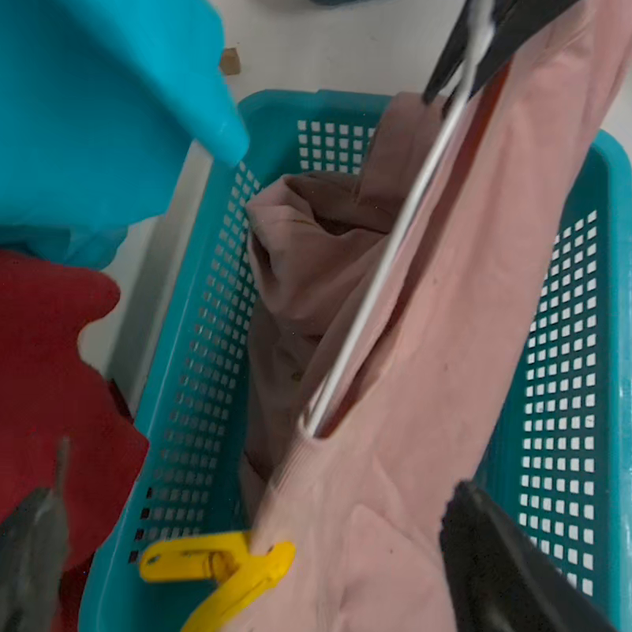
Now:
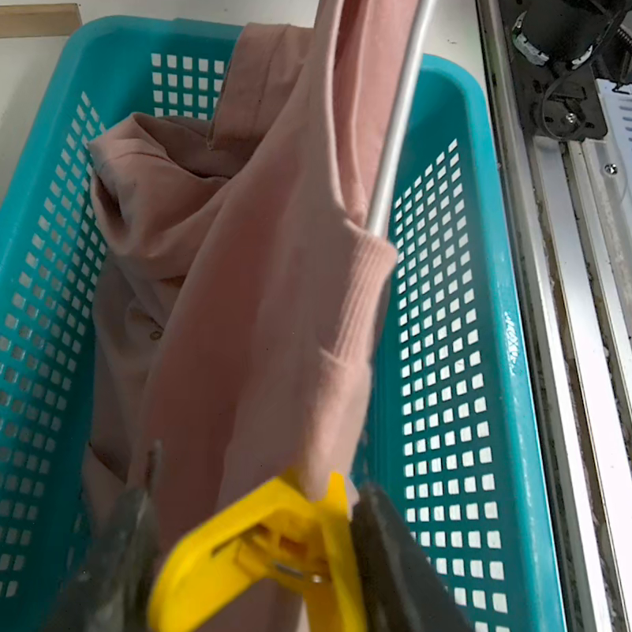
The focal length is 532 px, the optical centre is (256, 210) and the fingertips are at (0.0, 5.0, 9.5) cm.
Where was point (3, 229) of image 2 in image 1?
[182, 291]
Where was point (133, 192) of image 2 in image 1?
[283, 257]
